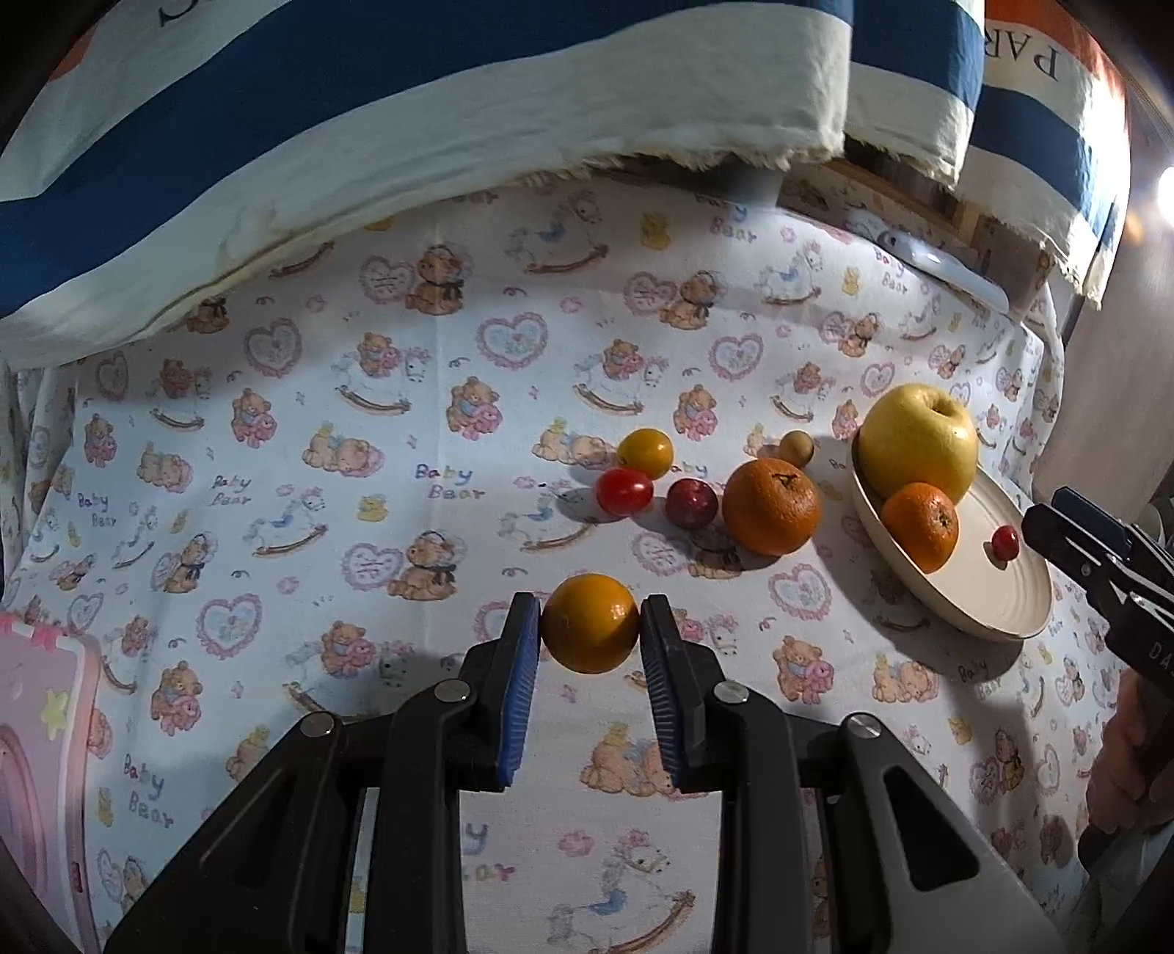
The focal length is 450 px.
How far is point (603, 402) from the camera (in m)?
0.255
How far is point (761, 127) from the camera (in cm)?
8.3
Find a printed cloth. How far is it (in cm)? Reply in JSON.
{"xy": [291, 498], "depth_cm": 19.9}
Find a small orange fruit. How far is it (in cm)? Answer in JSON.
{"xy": [919, 514], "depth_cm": 18.3}
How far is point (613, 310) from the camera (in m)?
0.220
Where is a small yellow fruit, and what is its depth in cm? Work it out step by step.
Position in the image: (588, 627)
Edge pixels: (547, 601), (634, 645)
Size in pixels = √((634 - 547)² + (645 - 601)²) = 97 px
Actual size ≈ 2.5 cm
Depth = focal length × actual size / size in pixels = 450 × 2.5 / 97 = 11.6 cm
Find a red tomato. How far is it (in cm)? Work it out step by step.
Position in the image: (621, 492)
Edge pixels: (596, 492), (653, 492)
Size in pixels = 653 - 596 = 57 px
Actual size ≈ 2.8 cm
Depth = focal length × actual size / size in pixels = 450 × 2.8 / 57 = 22.1 cm
